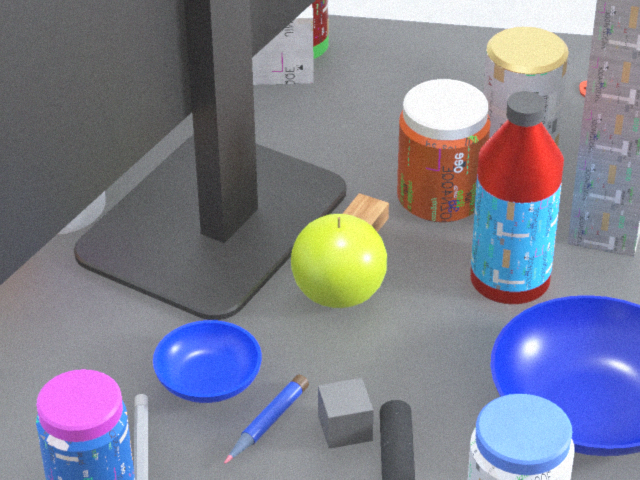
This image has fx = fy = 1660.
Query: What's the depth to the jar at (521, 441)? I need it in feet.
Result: around 3.7 ft
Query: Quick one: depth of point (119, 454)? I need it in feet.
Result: around 3.7 ft
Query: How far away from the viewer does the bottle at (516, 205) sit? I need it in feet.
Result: around 4.4 ft
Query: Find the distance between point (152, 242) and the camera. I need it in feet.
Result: around 4.8 ft
